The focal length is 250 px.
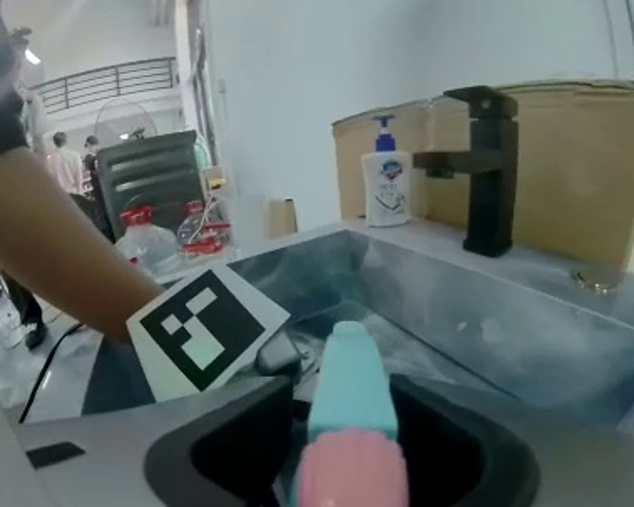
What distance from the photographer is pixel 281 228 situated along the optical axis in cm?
109.7

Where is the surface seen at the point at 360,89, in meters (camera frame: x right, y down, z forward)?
(0.092, -0.371, 0.504)

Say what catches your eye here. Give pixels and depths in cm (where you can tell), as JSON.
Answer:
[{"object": "cardboard box", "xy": [572, 161]}, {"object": "black faucet", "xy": [490, 171]}, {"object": "soap bottle", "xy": [387, 189], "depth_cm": 37.2}]

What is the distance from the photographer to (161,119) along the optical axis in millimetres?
4401

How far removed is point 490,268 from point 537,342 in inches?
3.37

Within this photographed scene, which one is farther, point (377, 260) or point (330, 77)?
point (330, 77)

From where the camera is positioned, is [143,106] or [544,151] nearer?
[544,151]

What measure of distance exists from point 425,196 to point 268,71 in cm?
86.6

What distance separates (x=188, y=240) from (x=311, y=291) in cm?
89.1

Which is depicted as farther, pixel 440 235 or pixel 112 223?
pixel 112 223

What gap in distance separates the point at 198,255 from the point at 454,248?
830 millimetres

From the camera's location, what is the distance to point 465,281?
23.6cm

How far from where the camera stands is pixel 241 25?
987 millimetres

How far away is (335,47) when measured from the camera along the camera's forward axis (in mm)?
521

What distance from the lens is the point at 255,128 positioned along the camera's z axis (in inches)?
46.33

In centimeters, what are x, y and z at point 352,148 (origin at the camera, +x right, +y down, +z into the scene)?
(8.2, -25.5, 57.8)

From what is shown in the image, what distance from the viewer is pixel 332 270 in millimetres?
414

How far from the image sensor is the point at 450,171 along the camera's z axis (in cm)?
16.9
